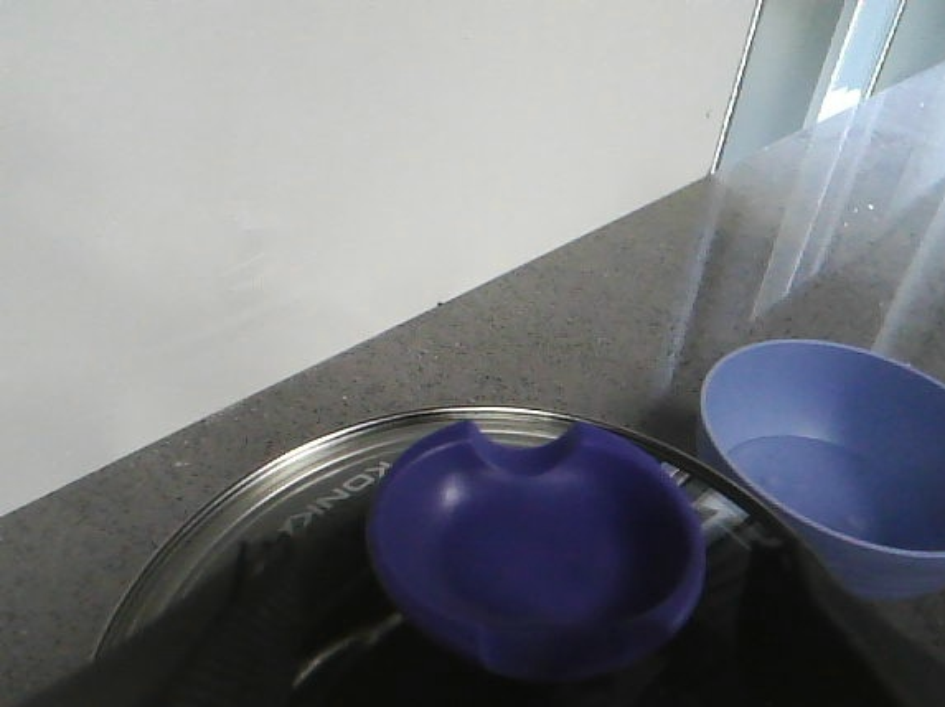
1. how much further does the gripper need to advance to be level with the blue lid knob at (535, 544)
1.4 in
